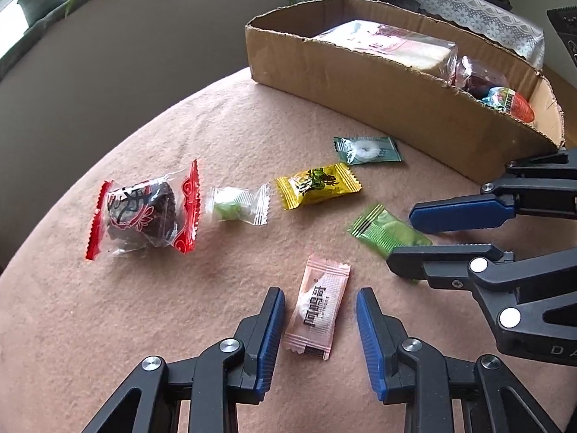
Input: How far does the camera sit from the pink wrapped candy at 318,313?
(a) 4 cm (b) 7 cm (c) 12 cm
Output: (c)
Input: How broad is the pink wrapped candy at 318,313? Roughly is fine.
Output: 2 cm.
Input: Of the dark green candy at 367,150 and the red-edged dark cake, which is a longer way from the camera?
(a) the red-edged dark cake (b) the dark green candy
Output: (b)
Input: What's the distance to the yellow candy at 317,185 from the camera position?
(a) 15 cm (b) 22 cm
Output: (a)
